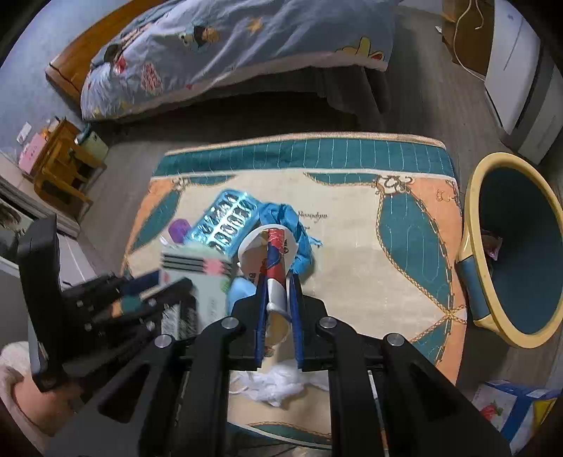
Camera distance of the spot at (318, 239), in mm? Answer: 235 mm
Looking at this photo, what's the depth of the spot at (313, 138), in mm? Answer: 285 mm
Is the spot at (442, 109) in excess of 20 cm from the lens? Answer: yes
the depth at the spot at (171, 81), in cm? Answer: 53.3 cm
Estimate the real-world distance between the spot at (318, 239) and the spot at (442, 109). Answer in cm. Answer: 74.2 cm
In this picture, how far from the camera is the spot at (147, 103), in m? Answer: 0.677 m
